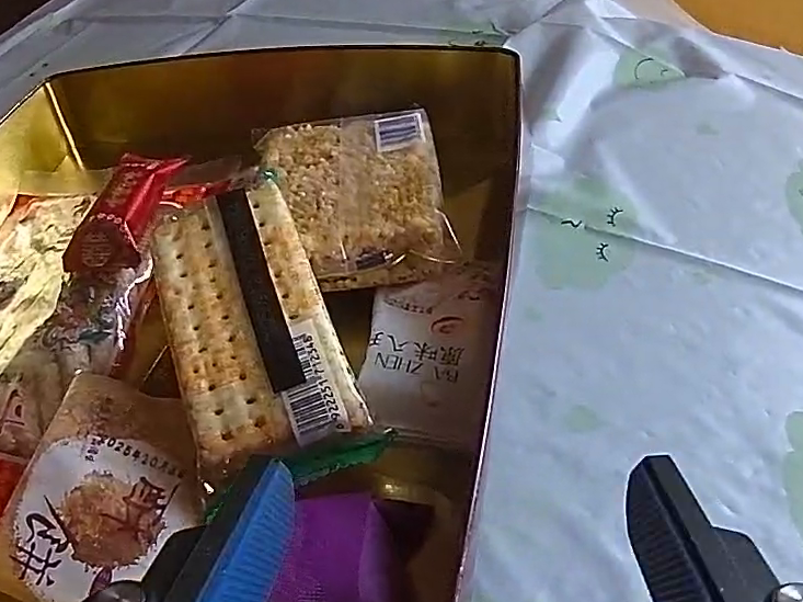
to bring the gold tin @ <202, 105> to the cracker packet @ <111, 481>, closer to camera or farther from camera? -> Closer.
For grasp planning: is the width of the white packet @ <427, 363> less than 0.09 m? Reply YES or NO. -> YES.
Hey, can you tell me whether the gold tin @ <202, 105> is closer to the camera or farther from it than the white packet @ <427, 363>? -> Farther.
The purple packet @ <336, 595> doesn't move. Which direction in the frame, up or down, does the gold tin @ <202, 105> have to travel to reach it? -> Down.
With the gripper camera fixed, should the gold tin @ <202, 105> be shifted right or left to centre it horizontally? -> Right.
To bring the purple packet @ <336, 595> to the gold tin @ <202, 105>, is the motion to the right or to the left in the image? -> Left.
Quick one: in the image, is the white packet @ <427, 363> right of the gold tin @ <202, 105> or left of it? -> Right.
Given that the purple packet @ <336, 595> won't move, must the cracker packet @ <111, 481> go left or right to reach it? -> Right.
